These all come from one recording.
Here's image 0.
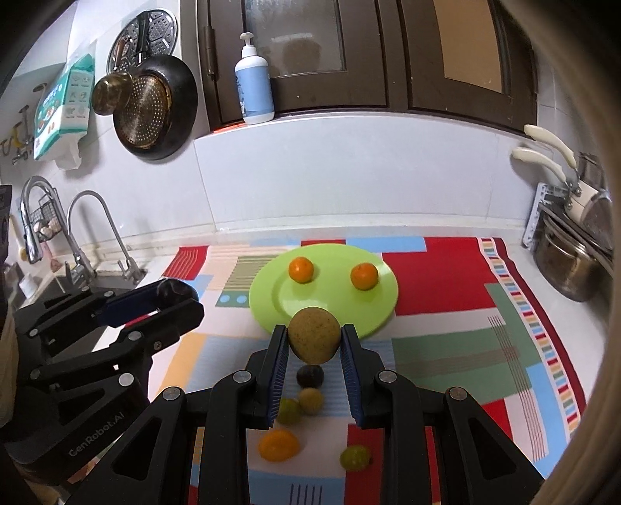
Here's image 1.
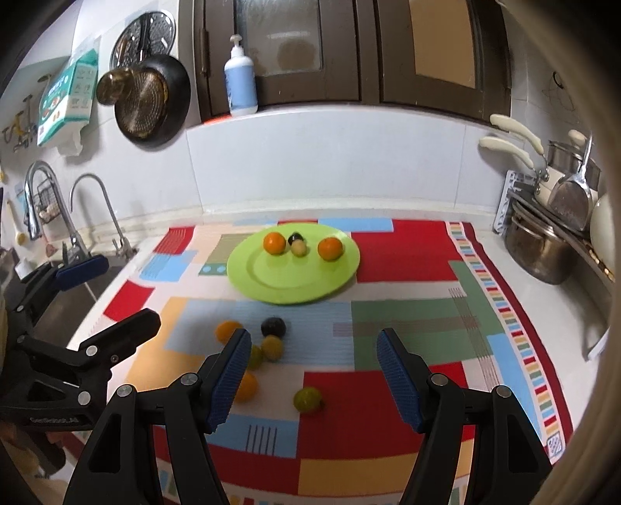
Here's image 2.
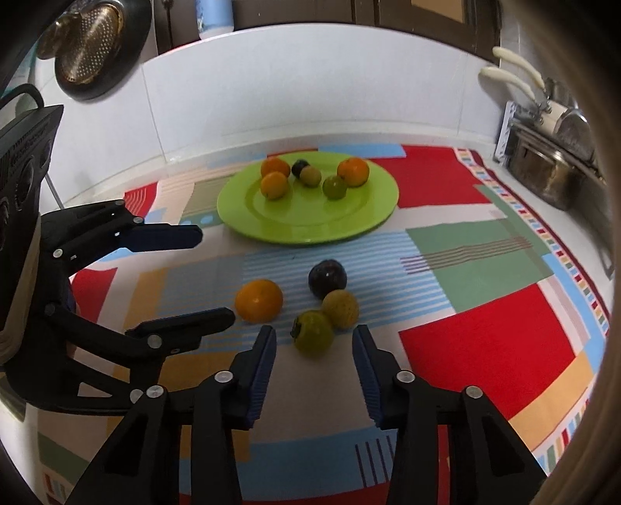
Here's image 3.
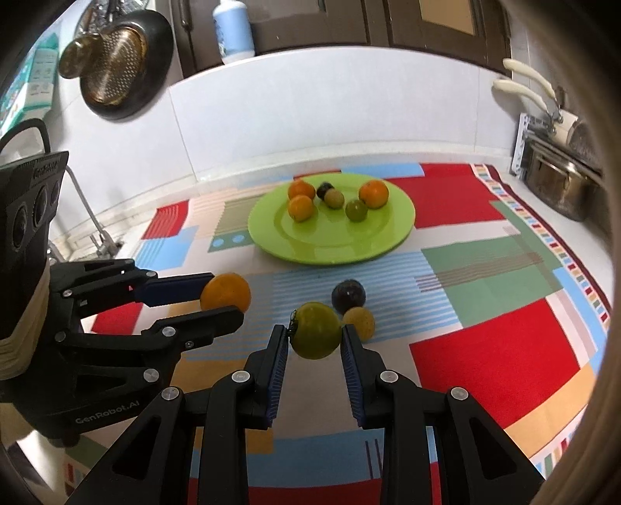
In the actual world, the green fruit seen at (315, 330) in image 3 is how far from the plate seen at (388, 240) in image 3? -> about 6.8 inches
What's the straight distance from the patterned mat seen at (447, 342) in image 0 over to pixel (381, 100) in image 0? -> about 16.8 inches
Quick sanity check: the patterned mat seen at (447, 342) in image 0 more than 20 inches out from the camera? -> no
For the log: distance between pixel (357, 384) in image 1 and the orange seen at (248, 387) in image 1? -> about 4.4 inches
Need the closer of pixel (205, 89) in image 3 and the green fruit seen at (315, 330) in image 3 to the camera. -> the green fruit seen at (315, 330) in image 3
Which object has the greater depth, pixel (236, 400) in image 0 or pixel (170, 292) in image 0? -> pixel (170, 292) in image 0
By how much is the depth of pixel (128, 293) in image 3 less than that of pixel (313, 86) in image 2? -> 7.5 inches
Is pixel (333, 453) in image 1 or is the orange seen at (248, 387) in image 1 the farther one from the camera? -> the orange seen at (248, 387) in image 1
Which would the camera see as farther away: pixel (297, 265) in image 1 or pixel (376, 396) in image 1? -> pixel (297, 265) in image 1
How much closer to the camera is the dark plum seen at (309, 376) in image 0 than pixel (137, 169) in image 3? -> 5.1 inches
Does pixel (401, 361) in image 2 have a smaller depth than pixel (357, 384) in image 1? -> yes
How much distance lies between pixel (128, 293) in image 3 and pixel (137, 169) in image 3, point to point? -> about 16.1 inches
